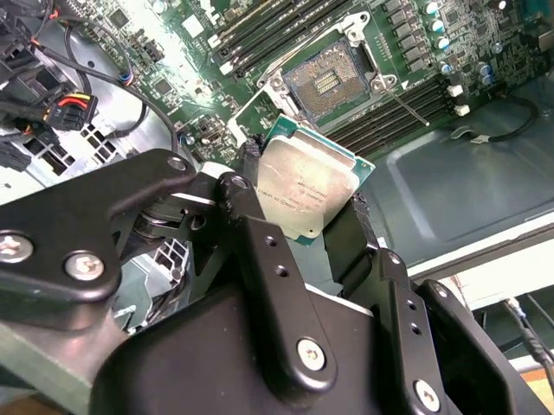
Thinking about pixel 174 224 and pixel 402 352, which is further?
pixel 174 224

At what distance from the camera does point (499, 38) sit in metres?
0.269

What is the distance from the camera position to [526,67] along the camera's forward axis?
28.0cm

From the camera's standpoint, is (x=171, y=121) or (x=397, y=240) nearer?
(x=397, y=240)

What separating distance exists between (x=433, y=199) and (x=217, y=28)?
215 mm

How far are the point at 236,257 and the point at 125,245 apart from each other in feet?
0.113

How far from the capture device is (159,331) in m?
0.061

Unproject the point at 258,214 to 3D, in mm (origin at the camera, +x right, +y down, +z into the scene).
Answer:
(-5, 3, 101)

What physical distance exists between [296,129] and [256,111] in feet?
0.578

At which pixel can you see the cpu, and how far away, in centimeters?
(304, 182), 14.4 centimeters

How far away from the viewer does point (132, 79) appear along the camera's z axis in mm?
277

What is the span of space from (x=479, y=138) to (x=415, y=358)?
0.256 metres

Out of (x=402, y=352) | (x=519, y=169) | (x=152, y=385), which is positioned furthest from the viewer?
(x=519, y=169)

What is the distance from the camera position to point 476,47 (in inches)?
10.75

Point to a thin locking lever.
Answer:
[404, 106]

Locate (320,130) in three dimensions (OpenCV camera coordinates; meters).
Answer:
(0.041, -0.070, 0.316)

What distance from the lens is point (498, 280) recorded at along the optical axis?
1.535ft

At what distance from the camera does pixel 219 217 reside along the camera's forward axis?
0.109 m

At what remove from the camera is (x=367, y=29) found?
267 mm
